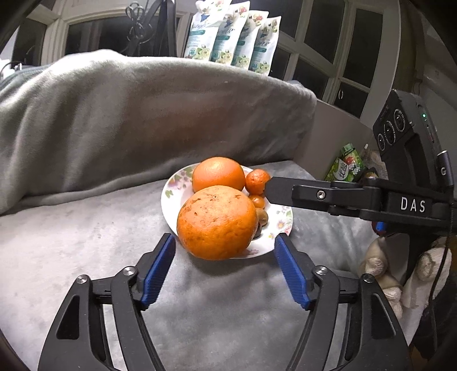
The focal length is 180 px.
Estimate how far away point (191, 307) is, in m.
0.14
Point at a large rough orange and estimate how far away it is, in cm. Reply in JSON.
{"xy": [218, 222], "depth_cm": 12.8}
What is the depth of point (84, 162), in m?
0.19
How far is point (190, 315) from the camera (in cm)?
13.3
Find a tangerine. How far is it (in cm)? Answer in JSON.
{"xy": [256, 179], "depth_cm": 24.5}
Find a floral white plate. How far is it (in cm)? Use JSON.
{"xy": [176, 191], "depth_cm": 23.3}
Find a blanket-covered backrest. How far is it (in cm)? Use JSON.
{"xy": [102, 121], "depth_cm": 17.3}
